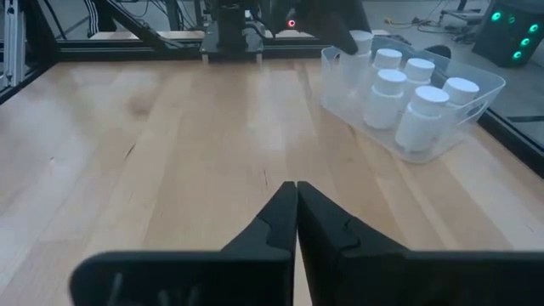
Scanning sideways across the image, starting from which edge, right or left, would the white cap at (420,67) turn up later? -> left
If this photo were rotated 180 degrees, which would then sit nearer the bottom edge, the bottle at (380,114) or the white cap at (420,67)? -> the white cap
